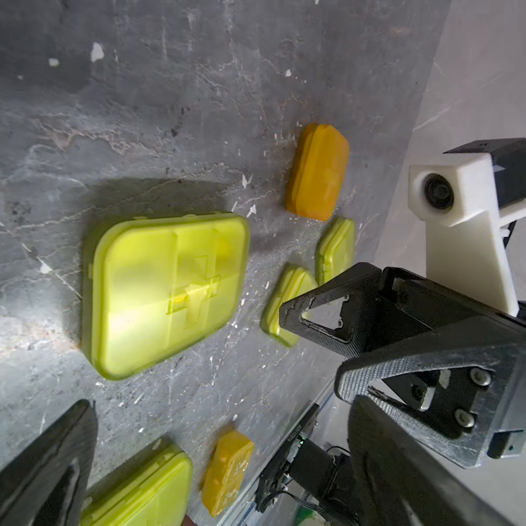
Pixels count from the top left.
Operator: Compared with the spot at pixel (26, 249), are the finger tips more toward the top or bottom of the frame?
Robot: bottom
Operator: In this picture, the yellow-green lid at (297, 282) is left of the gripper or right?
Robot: right
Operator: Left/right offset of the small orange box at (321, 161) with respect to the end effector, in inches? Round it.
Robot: 3 right
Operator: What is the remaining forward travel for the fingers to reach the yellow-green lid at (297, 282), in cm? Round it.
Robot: 17
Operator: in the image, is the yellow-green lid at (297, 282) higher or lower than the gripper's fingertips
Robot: higher
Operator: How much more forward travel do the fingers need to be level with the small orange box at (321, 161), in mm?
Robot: 177
